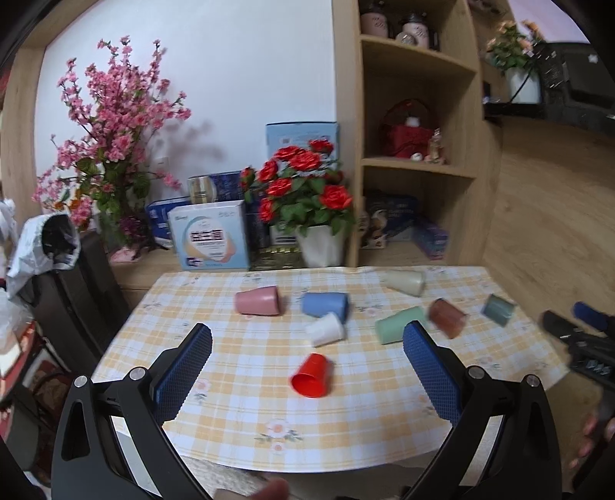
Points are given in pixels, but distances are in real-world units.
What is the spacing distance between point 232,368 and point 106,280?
651 mm

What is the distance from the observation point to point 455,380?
65mm

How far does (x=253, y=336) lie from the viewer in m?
0.509

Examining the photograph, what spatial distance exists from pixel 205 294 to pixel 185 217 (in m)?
0.287

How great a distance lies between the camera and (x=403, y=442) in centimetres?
26.9

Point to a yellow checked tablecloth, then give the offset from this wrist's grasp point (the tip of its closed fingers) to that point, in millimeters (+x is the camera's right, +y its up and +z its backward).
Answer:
(238, 423), offset (-113, -250, -185)

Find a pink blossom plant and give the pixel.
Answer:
(112,142)

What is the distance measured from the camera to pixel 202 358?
9.9cm

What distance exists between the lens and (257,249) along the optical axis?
0.954m

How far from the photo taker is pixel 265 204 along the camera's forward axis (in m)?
0.660

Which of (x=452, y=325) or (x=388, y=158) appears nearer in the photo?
(x=452, y=325)

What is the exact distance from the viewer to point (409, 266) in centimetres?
77.4

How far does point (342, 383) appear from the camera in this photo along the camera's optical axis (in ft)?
1.295

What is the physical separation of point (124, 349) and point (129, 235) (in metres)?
0.707

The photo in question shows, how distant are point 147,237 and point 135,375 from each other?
1137 mm

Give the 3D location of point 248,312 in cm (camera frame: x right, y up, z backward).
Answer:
(-14.0, -13.9, -55.8)

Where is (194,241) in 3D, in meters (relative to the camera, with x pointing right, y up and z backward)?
(-0.395, 0.049, -0.777)

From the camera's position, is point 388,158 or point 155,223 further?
point 155,223

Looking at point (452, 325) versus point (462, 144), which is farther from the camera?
point (462, 144)

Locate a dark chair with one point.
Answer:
(73,300)
